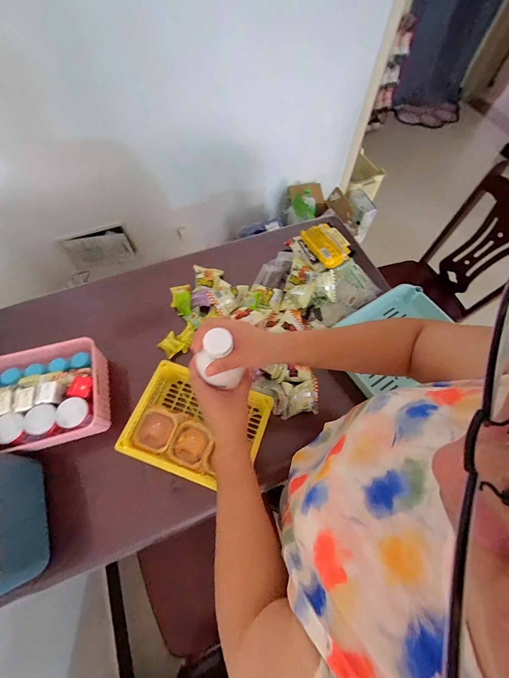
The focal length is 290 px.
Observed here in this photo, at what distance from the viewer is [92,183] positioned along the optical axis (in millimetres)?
1249

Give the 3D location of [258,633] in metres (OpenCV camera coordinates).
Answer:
(0.005, 0.296, 0.294)

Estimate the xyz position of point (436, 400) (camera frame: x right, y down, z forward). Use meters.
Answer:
(0.191, 0.064, 0.296)

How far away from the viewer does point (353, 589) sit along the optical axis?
22.1 centimetres

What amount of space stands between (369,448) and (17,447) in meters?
0.71

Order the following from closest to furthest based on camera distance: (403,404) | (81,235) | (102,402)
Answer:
1. (403,404)
2. (102,402)
3. (81,235)

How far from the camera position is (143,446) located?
0.65 metres

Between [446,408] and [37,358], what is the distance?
0.85m

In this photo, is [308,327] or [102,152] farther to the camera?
[102,152]

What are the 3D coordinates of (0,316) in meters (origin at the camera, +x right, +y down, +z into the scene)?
(-0.770, -0.070, 0.883)

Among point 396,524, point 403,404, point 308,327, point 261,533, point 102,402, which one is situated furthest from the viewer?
point 308,327

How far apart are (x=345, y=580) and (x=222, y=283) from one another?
2.530 feet

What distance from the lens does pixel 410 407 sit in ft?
1.01

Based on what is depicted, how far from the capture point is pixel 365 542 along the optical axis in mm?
240

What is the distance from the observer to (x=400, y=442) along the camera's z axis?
29.3cm

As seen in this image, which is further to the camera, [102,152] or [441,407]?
[102,152]

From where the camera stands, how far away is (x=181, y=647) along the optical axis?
2.666 feet

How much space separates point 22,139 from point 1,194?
0.741 ft

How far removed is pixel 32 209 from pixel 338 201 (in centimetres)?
140.8

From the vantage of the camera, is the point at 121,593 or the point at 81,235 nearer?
the point at 121,593

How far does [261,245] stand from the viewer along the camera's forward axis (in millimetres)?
1001

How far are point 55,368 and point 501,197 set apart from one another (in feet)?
4.88

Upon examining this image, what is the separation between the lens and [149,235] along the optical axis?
58.26 inches
